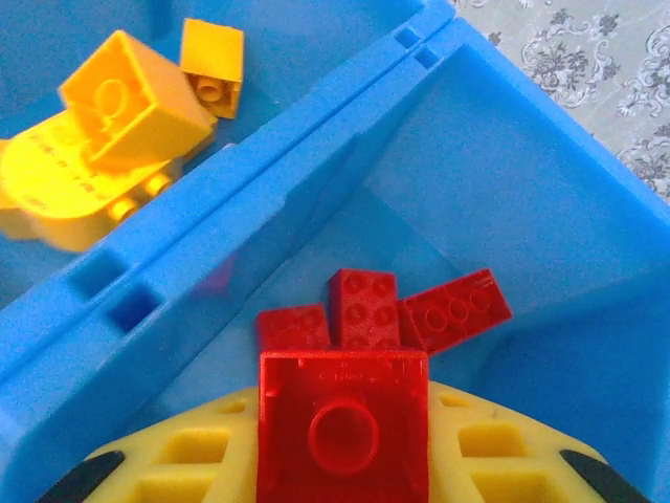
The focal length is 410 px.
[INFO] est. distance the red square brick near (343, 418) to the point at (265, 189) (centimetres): 6.6
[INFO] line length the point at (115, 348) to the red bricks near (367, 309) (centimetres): 13.7
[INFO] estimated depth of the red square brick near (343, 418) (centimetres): 6.6
